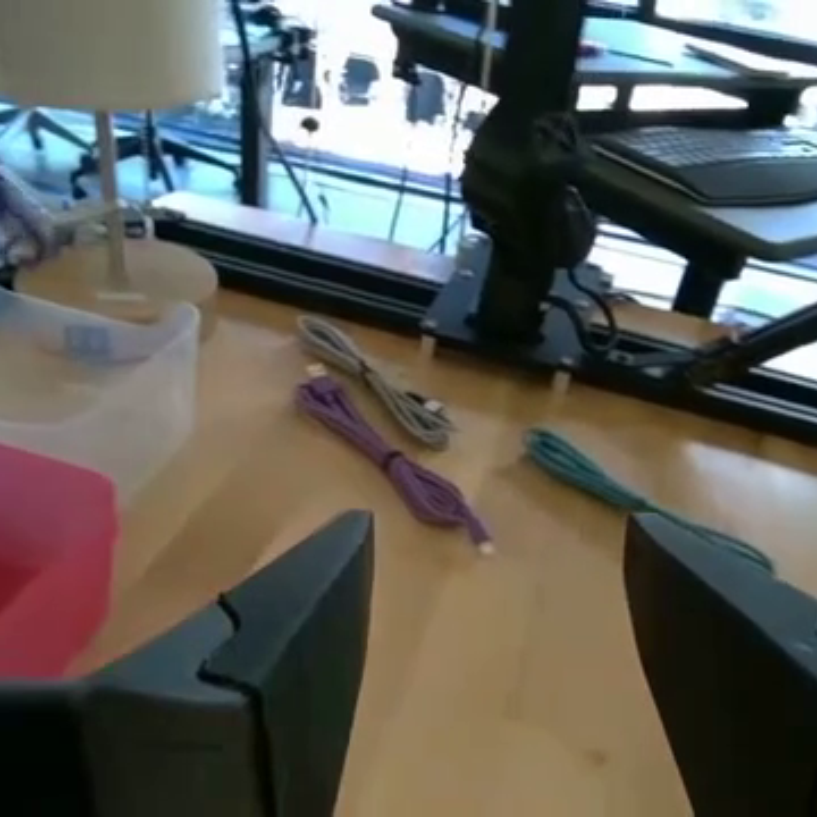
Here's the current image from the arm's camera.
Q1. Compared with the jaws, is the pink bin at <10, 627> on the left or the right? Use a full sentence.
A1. To line up with the pink bin at <10, 627>, the gripper must shift left.

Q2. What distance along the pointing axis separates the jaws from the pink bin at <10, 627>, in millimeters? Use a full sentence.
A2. The pink bin at <10, 627> lies ahead of the gripper tips, along the gripper axis, by 125 mm.

